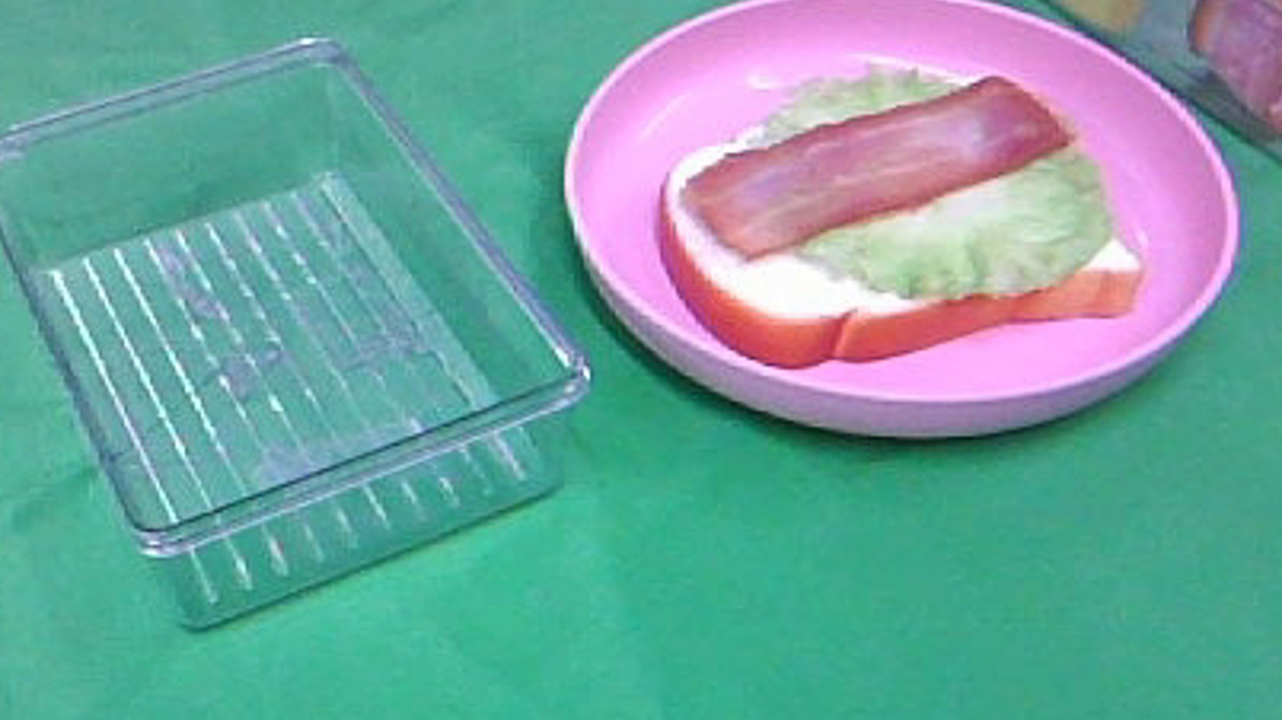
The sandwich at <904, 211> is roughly 5.7 inches across.
